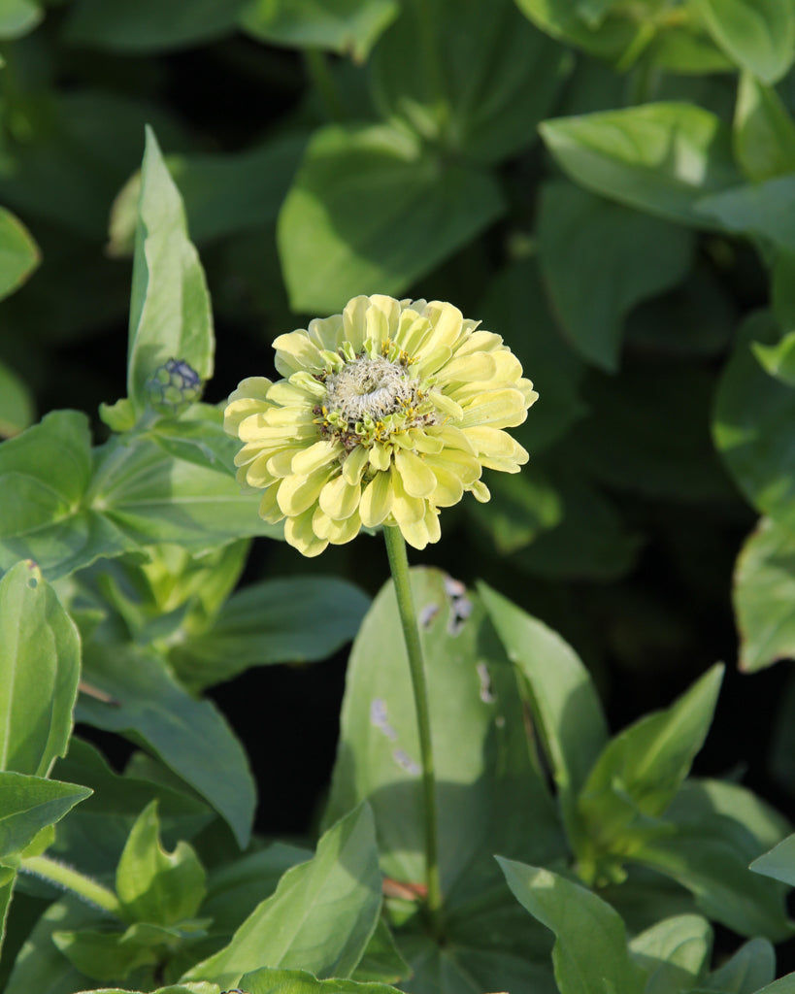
Give the depth of the green flower stem seen at x=422, y=715 relative to the camera. Measure in metres. No need to be exact.
The distance from the camera to the green flower stem seen at x=422, y=715 is 0.35 m.
